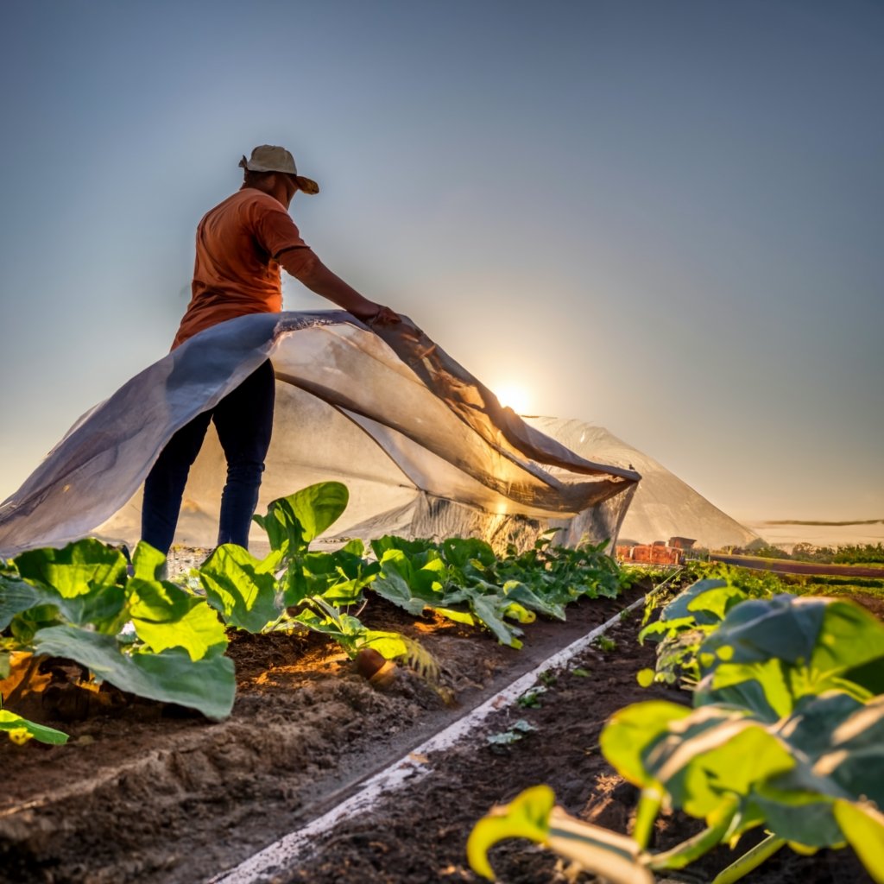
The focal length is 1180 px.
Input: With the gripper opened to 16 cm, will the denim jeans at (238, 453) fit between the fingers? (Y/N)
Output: N
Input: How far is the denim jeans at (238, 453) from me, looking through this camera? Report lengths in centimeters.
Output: 440
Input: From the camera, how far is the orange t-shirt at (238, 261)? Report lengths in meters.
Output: 4.38
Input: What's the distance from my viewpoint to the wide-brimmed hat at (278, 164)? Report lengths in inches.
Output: 181
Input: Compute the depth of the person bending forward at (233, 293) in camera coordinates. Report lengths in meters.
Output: 4.38
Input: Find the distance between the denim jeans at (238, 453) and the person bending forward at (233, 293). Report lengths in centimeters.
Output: 60
